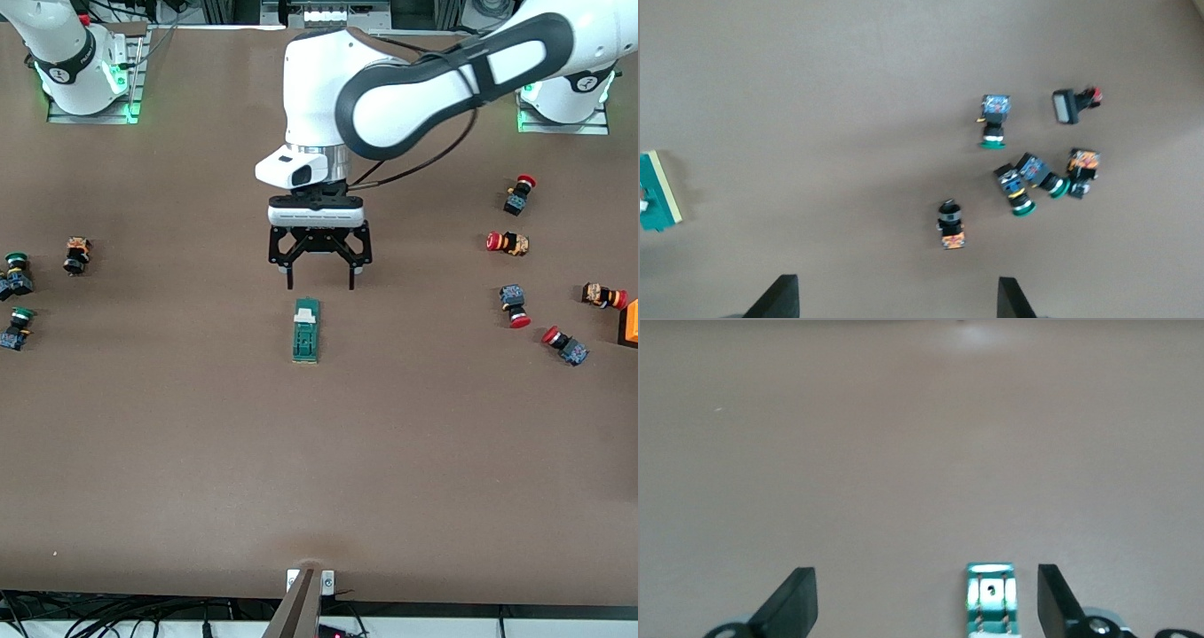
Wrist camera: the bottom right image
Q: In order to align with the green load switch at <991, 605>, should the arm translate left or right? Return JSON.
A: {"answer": "right"}
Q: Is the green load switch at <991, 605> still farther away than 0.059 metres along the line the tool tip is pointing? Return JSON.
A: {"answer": true}
